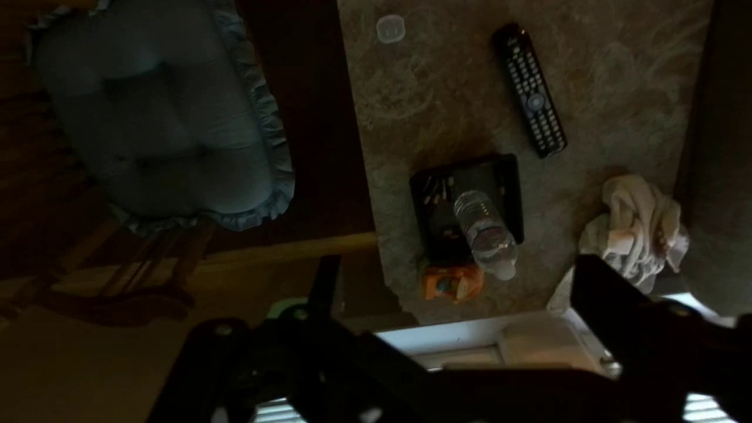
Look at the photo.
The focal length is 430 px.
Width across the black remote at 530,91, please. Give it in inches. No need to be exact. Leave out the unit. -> 2
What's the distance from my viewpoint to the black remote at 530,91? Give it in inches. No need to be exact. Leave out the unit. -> 25
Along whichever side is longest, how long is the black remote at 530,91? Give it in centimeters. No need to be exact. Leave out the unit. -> 21
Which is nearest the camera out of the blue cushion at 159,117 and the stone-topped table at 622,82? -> stone-topped table
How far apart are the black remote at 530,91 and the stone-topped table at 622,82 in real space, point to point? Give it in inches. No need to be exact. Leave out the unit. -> 6
